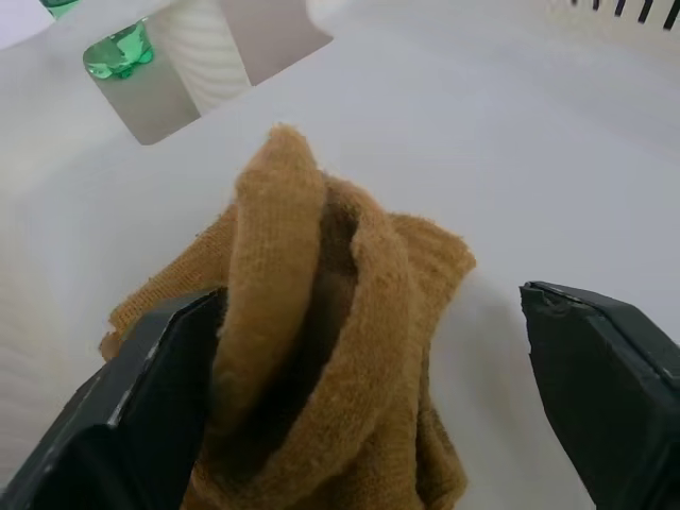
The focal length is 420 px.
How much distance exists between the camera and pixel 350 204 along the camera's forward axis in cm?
8.6

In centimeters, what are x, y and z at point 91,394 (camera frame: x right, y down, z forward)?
(-3.5, 2.0, 6.0)

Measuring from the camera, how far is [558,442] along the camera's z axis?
0.285 feet

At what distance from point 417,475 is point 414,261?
0.05 meters

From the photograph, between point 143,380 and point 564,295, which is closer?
point 143,380

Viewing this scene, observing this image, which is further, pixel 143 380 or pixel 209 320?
pixel 209 320

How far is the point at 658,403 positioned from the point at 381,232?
49 mm

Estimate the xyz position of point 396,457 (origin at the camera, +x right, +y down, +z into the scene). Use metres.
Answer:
(0.011, 0.034, 0.071)

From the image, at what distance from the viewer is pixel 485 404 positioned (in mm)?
95

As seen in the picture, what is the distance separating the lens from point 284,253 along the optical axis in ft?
0.25

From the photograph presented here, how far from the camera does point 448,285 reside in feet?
0.34

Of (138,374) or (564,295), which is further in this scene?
(564,295)

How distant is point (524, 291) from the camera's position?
10.0 centimetres

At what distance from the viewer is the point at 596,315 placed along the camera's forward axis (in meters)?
0.07

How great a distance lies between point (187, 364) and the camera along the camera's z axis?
2.86 inches

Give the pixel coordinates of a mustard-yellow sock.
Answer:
(319,350)

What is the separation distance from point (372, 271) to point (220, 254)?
1.82 inches
